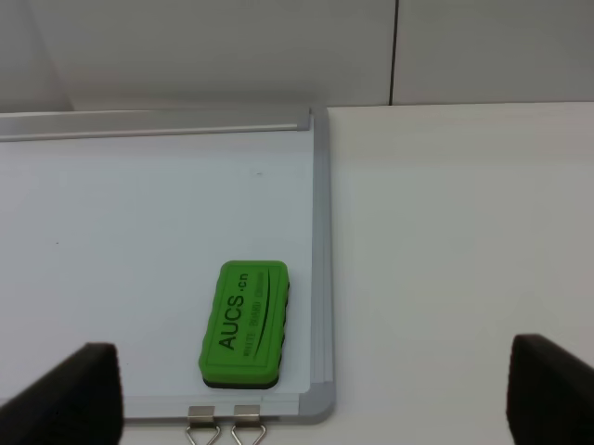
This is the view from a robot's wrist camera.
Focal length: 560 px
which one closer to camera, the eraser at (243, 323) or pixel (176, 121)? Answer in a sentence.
Of the eraser at (243, 323) and pixel (176, 121), the one in front from the camera's view is the eraser at (243, 323).
